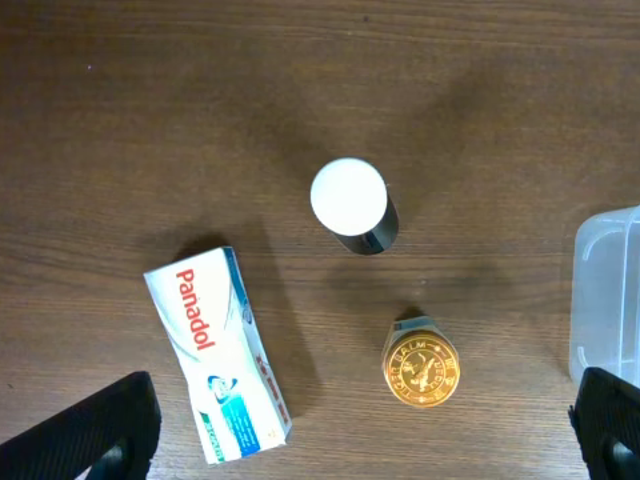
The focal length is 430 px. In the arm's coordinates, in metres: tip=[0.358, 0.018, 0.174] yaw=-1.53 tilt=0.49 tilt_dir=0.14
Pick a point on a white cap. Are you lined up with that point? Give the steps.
White cap: pixel (350, 188)
Going straight down, the gripper lands at: (382, 301)
Gap right in the image: about -0.012 m
Gap up in the image: about 0.057 m
Image right, in the arm's axes = (cos(yaw), sin(yaw)) = (cos(-1.53), sin(-1.53)) = (0.041, -0.999)
Image up, in the arm's axes = (-sin(yaw), cos(yaw)) = (0.999, 0.041)
Move = gap right * image right + gap up * image up = -0.012 * (0.041, -0.999) + 0.057 * (0.999, 0.041) = (0.056, 0.014) m
Target = tip + move = (0.358, 0.018) + (0.056, 0.014) = (0.414, 0.032) m
Length of the move = sqrt(0.056^2 + 0.014^2) = 0.058 m
Lined up (within 0.02 m)? 0.058 >= 0.02, so no
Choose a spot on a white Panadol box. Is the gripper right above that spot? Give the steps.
White Panadol box: pixel (196, 287)
Going straight down, the gripper lands at: (382, 301)
Gap right in the image: about -0.108 m
Gap up in the image: about 0.010 m
Image right, in the arm's axes = (cos(yaw), sin(yaw)) = (cos(-1.53), sin(-1.53)) = (0.041, -0.999)
Image up, in the arm's axes = (-sin(yaw), cos(yaw)) = (0.999, 0.041)
Move = gap right * image right + gap up * image up = -0.108 * (0.041, -0.999) + 0.010 * (0.999, 0.041) = (0.006, 0.108) m
Target = tip + move = (0.358, 0.018) + (0.006, 0.108) = (0.364, 0.126) m
Length of the move = sqrt(0.006^2 + 0.108^2) = 0.108 m
Lined up (within 0.02 m)? 0.108 >= 0.02, so no
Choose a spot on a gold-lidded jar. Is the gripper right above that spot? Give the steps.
Gold-lidded jar: pixel (420, 366)
Going straight down, the gripper lands at: (382, 301)
Gap right in the image: about 0.021 m
Gap up in the image: about -0.027 m
Image right, in the arm's axes = (cos(yaw), sin(yaw)) = (cos(-1.53), sin(-1.53)) = (0.041, -0.999)
Image up, in the arm's axes = (-sin(yaw), cos(yaw)) = (0.999, 0.041)
Move = gap right * image right + gap up * image up = 0.021 * (0.041, -0.999) + (-0.027) * (0.999, 0.041) = (-0.026, -0.022) m
Target = tip + move = (0.358, 0.018) + (-0.026, -0.022) = (0.332, -0.004) m
Length of the move = sqrt((-0.026)^2 + (-0.022)^2) = 0.034 m
Lined up (within 0.02 m)? 0.034 >= 0.02, so no
